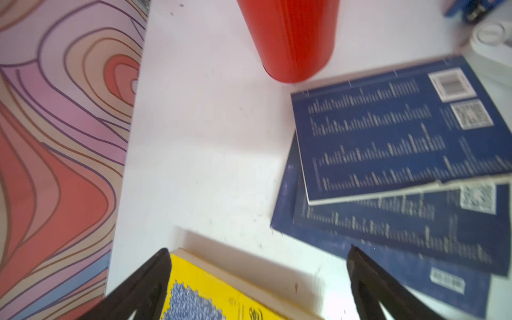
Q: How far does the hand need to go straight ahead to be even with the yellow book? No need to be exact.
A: 62 mm from the fingertips.
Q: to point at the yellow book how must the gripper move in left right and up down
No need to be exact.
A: Translate 68 mm to the left and 156 mm down.
